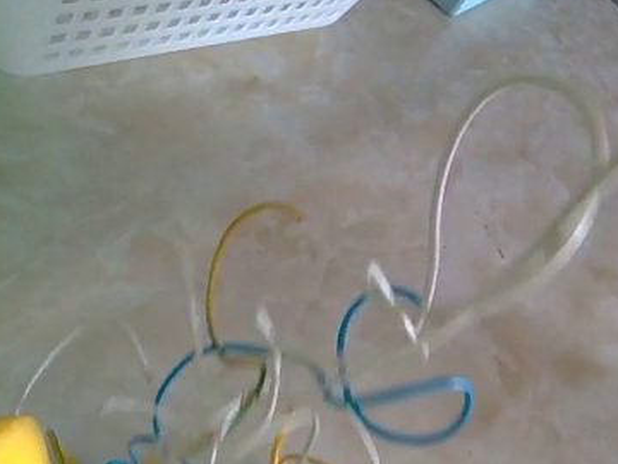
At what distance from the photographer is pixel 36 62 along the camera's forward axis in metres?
0.28

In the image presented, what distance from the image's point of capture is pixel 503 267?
33.8 centimetres

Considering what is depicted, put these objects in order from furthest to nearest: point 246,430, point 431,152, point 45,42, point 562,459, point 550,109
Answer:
point 550,109, point 431,152, point 562,459, point 45,42, point 246,430

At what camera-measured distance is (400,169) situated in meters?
0.35

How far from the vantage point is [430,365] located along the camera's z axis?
0.951ft

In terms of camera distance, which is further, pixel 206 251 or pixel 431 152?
pixel 431 152

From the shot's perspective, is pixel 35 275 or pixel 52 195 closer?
pixel 35 275

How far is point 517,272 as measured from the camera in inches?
13.19

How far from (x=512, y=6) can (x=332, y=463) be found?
376 mm

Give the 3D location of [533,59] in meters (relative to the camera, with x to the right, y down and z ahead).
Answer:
(0.156, -0.120, 0.459)

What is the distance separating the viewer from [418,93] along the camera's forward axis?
0.39 meters

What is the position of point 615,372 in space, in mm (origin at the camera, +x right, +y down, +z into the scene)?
(150, 69, 326)

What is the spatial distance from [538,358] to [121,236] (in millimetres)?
195

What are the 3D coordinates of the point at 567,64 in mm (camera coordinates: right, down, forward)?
(186, -120, 473)

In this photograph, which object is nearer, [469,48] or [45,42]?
[45,42]

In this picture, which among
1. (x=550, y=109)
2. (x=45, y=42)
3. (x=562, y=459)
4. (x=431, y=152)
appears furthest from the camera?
(x=550, y=109)

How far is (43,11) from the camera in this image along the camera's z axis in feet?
0.81

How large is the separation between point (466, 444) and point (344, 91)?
19.1 cm

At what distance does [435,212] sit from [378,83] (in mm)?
90

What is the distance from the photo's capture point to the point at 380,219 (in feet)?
1.06

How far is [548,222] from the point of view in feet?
1.22

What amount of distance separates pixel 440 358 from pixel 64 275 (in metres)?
0.16

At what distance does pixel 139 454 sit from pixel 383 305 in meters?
0.12
